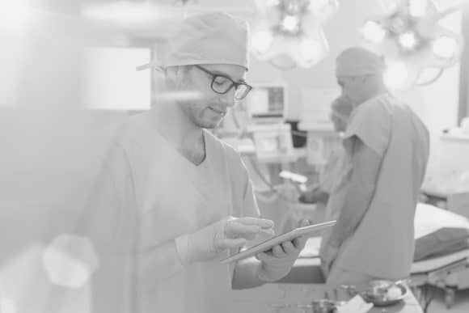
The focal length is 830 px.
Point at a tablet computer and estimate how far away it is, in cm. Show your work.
Position in the image: (278, 241)
Edges: (220, 262), (335, 221)
Span in the image = √((335 - 220)² + (262 - 221)²) = 122 px
Real span ≈ 27.7 cm
Depth = focal length · real span / span in the image = 830 · 27.7 / 122 = 188.5 cm
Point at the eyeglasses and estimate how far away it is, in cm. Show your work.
Position in the image: (226, 85)
Edges: (195, 65), (247, 94)
Span in the image = √((247 - 195)² + (94 - 65)²) = 60 px
Real span ≈ 14.0 cm
Depth = focal length · real span / span in the image = 830 · 14.0 / 60 = 193.7 cm
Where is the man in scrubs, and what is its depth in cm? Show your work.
Position in the image: (375, 179)
Edges: (369, 281), (378, 56)
Span in the image = √((378 - 369)² + (281 - 56)²) = 225 px
Real span ≈ 83.2 cm
Depth = focal length · real span / span in the image = 830 · 83.2 / 225 = 306.9 cm
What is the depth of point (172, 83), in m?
2.015
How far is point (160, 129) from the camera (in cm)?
201.3
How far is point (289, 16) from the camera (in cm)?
365.0
